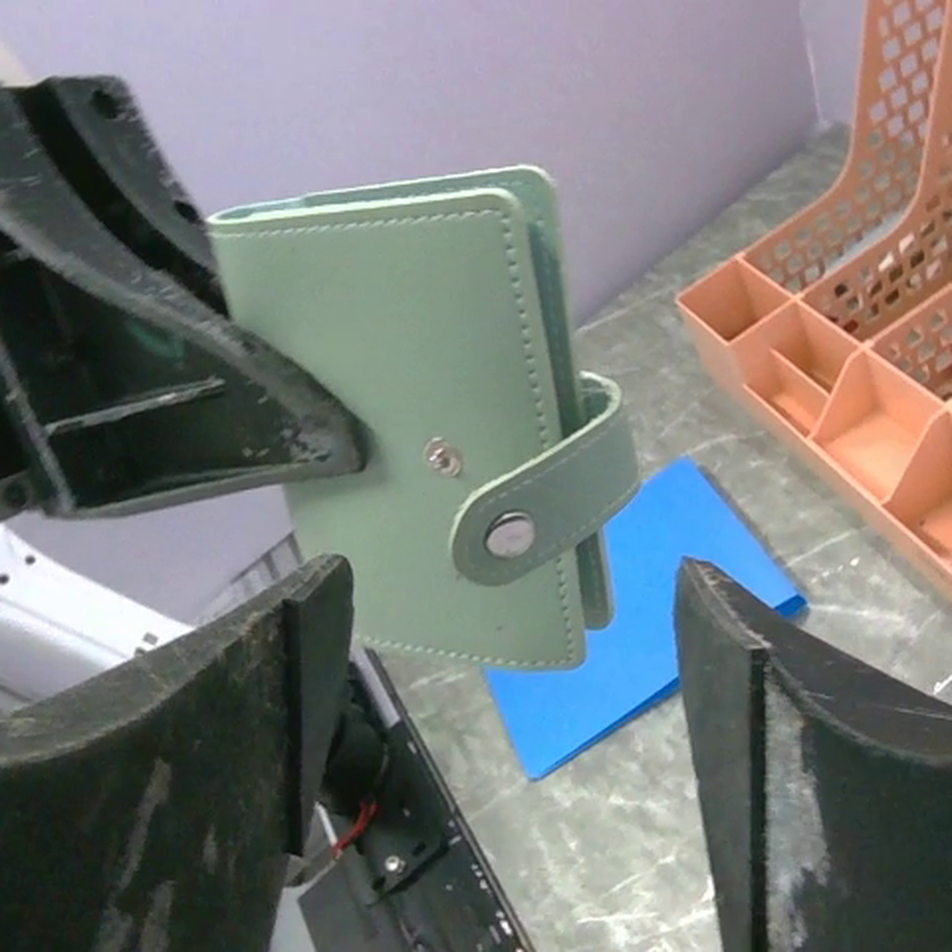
Prompt: Question for the scene: gripper goes 2.4 cm ahead in its facing direction — is the soft sage-green folding wallet still beyond it? (Y/N)
Response: Y

Prompt: hmm, the soft sage-green folding wallet... left of my hand or right? Tell me briefly.
Response: Left, no doubt.

